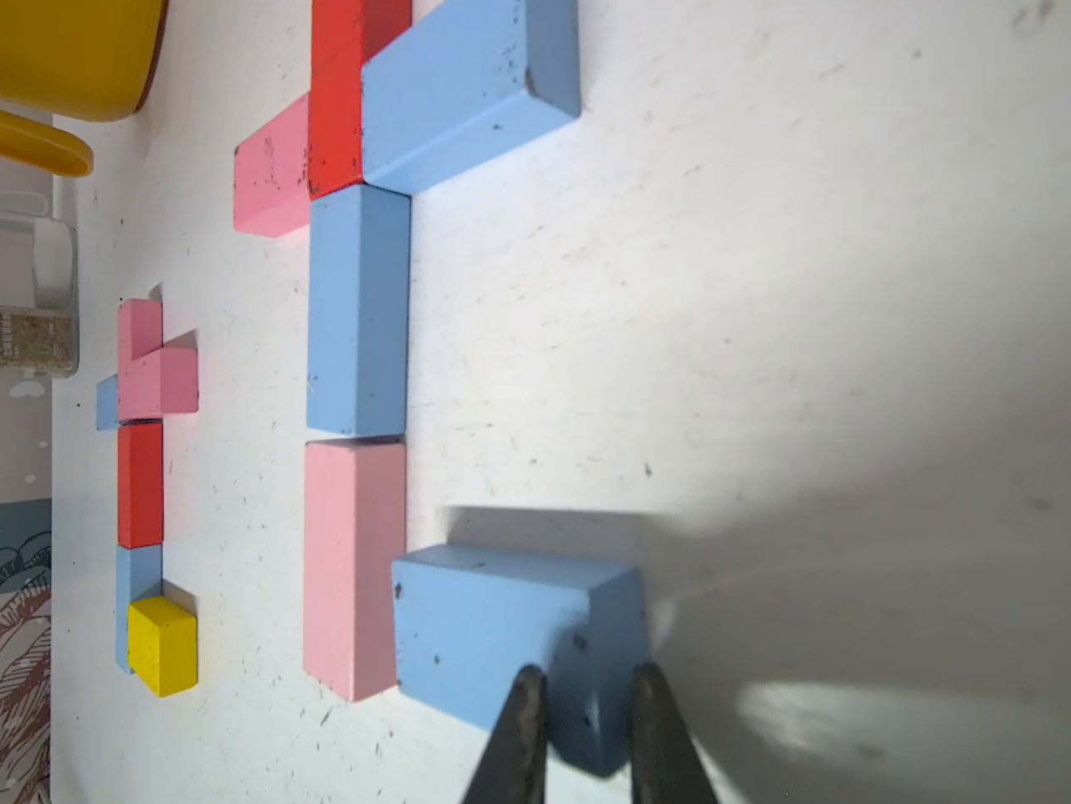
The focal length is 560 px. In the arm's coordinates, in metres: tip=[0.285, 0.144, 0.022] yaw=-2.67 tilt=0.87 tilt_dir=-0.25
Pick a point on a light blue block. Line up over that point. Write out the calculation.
Light blue block: at (487, 634)
Spot straight below the gripper: (592, 694)
Offset right in the picture ≈ -0.023 m
Offset up in the picture ≈ 0.005 m
Picture right, in the arm's axes = (cos(yaw), sin(yaw)) = (cos(-2.67), sin(-2.67)) = (-0.891, -0.454)
Picture up, in the arm's axes = (-sin(yaw), cos(yaw)) = (0.454, -0.891)
Move = offset right × picture right + offset up × picture up = -0.023 × (-0.891, -0.454) + 0.005 × (0.454, -0.891) = (0.023, 0.006) m
New position = tip + move = (0.285, 0.144) + (0.023, 0.006) = (0.308, 0.150) m
Length of the move = √(0.023² + 0.006²) = 0.024 m
Lined up before the move (within 0.02 m)? 0.024 ≥ 0.02, so no
